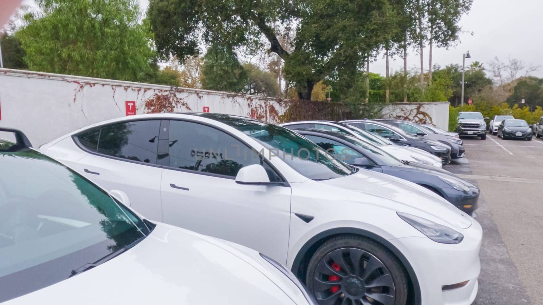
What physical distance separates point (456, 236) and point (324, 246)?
0.95 m

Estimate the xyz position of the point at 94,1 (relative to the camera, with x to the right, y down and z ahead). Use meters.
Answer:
(-7.16, -6.13, 14.47)

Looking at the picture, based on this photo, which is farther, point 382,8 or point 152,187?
point 382,8

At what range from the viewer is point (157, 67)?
99.9 ft

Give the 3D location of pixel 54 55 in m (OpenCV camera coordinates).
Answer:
(-9.01, -4.02, 14.79)

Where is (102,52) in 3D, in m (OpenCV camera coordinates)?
(-6.88, -4.09, 14.51)

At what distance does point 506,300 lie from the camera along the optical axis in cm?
323

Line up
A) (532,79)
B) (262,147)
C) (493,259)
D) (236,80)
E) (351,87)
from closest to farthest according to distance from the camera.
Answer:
(262,147)
(493,259)
(351,87)
(236,80)
(532,79)

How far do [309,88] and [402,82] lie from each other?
8444 mm

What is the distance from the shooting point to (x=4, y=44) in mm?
22578

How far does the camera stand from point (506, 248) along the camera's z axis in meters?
4.49

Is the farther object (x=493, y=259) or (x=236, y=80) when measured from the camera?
(x=236, y=80)

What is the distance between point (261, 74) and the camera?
4153cm

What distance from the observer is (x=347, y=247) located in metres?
2.62

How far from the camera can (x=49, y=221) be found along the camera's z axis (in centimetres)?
185

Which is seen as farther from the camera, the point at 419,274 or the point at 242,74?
the point at 242,74

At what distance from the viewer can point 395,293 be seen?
2525mm

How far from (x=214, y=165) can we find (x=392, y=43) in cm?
1786

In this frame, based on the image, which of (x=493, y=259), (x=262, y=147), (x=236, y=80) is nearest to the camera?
(x=262, y=147)

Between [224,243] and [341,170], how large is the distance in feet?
5.82

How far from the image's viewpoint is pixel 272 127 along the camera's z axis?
3.76 m

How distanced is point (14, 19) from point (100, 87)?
11.1 metres

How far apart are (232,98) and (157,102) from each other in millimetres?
3289
